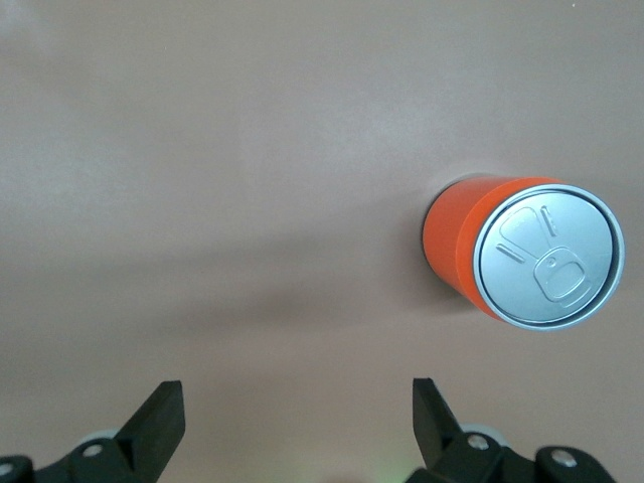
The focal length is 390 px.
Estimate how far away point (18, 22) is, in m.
0.577
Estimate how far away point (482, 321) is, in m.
0.644
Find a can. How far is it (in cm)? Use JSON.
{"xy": [530, 247], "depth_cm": 42.5}
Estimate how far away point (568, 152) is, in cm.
59.7
